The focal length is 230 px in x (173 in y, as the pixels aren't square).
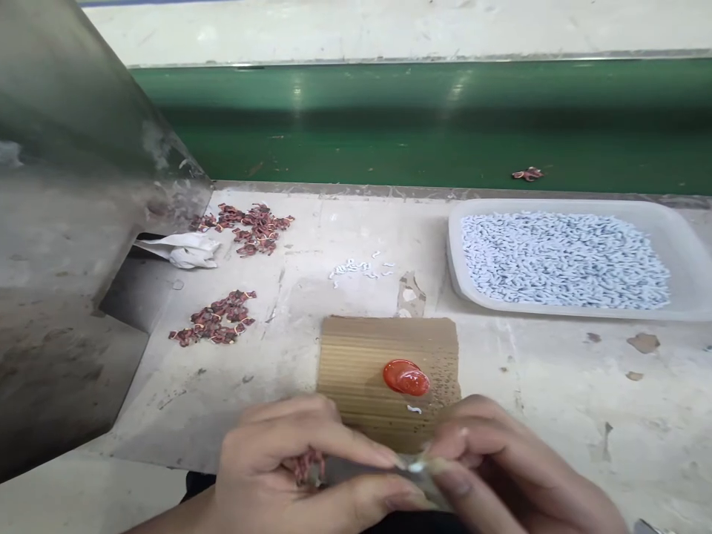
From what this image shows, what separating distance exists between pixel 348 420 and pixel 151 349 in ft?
0.753

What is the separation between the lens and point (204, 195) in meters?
0.292

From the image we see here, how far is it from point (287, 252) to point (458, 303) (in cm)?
21.4

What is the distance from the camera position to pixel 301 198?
0.323 meters

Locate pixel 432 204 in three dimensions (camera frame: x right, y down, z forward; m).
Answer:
(0.098, -0.111, 0.342)

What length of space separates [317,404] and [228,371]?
149mm

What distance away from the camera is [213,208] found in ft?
0.990

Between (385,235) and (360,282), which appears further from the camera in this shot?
(385,235)

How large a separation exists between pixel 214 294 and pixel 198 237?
3.62 inches

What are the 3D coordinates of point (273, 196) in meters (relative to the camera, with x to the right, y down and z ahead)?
(-0.116, -0.133, 0.317)

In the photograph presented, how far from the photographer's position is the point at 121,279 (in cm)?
25.1

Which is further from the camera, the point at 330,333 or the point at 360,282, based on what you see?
the point at 360,282

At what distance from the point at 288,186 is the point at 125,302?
29.7 centimetres

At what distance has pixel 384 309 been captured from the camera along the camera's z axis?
274 millimetres

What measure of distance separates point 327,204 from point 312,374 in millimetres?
276

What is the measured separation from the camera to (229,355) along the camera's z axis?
23.1 centimetres

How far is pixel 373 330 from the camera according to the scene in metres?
0.258

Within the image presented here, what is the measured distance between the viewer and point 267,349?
0.239 m

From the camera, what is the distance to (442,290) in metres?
0.294

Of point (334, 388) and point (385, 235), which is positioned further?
point (385, 235)

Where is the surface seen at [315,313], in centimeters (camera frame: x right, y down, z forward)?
(-4.6, 7.0, 26.2)
